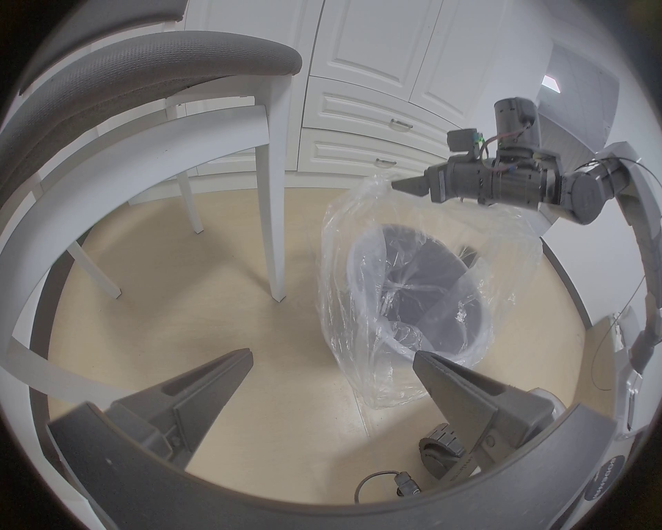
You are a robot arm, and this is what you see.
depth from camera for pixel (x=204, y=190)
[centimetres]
61.8 centimetres
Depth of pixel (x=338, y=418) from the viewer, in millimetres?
285 millimetres
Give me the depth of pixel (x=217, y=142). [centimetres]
10.9 centimetres
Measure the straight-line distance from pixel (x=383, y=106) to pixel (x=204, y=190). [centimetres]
78.5 centimetres
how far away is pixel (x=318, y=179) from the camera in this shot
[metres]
0.747 metres
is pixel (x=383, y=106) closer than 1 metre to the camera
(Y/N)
Y
